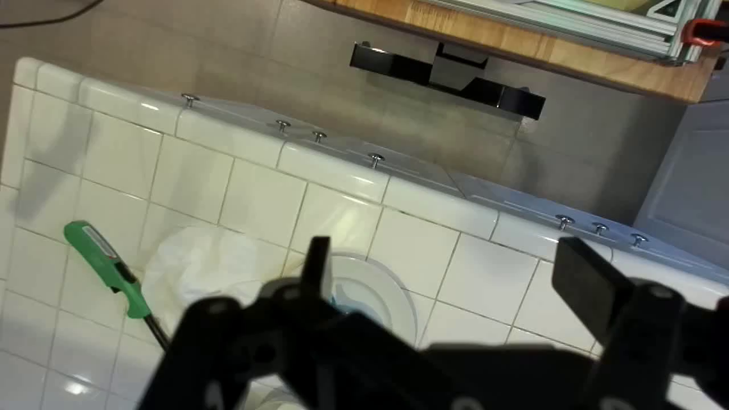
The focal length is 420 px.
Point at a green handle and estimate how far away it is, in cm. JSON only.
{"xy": [84, 238], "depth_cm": 61.7}
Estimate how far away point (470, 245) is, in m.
0.570
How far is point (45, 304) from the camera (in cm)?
66.9
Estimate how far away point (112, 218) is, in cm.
63.0
